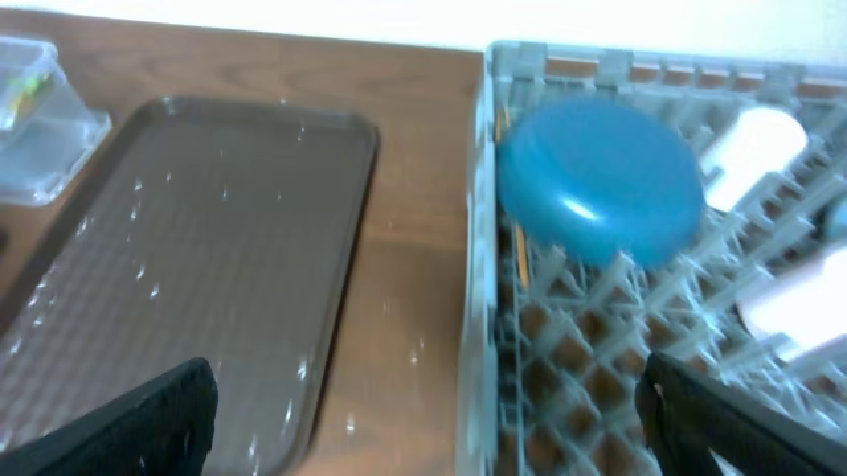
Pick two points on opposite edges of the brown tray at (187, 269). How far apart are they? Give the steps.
Real size ≈ 29.9 cm
Edge pixels: (29, 264), (339, 300)
Size in pixels = √((339 - 29)² + (300 - 264)²) = 312 px
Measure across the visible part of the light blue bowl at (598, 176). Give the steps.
Real size ≈ 18.1 cm
Edge pixels: (505, 137), (698, 228)
Size in pixels = √((698 - 505)² + (228 - 137)²) = 213 px
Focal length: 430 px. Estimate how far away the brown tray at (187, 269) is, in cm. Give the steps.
Depth = focal length × real size / size in pixels = 430 × 29.9 / 312 = 41.2 cm
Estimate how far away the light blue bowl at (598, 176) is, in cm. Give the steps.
Depth = focal length × real size / size in pixels = 430 × 18.1 / 213 = 36.5 cm
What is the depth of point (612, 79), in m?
0.491
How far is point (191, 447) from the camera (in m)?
0.086
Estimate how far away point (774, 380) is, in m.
0.355
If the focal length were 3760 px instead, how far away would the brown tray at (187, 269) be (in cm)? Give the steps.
Depth = focal length × real size / size in pixels = 3760 × 29.9 / 312 = 360.3 cm
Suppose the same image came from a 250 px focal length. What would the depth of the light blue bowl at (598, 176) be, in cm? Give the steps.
Depth = focal length × real size / size in pixels = 250 × 18.1 / 213 = 21.2 cm
